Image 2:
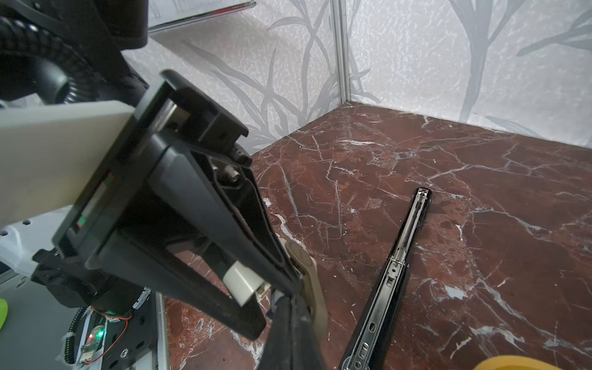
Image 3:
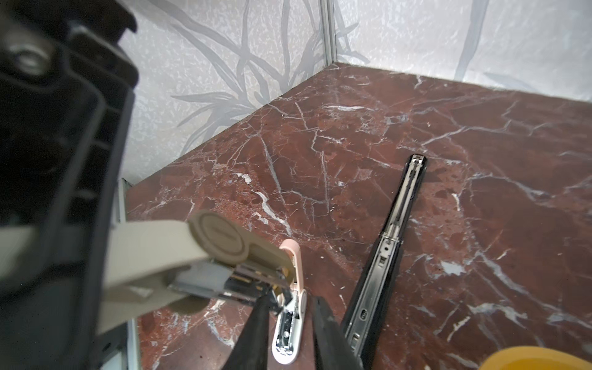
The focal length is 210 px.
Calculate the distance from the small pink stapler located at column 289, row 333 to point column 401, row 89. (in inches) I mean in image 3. Approximately 20.1 inches
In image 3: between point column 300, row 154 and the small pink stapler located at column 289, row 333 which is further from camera Point column 300, row 154
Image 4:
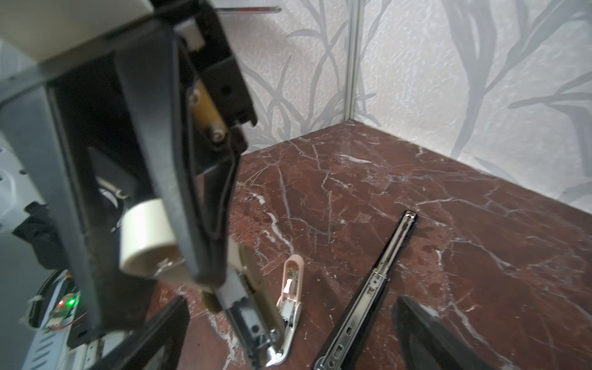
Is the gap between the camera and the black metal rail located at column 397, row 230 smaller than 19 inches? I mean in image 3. Yep
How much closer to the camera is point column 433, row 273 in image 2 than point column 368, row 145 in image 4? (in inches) 13.6 inches
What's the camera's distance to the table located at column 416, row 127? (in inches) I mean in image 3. Approximately 15.2 inches
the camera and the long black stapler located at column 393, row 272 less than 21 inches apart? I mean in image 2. Yep
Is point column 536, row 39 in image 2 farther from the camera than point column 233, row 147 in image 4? Yep
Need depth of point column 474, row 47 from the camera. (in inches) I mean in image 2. Approximately 17.5 inches
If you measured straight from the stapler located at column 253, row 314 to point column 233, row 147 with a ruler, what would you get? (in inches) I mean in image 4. Approximately 3.2 inches
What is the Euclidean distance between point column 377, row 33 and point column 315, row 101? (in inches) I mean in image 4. Approximately 10.2 inches
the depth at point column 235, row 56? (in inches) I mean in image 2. Approximately 22.7 inches
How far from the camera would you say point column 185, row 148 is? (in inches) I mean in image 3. Approximately 23.7 inches
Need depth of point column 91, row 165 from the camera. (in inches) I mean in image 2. Approximately 3.5 inches
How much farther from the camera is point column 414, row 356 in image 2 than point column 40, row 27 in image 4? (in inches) 5.6 inches
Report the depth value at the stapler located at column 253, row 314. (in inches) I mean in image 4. Approximately 3.9 inches
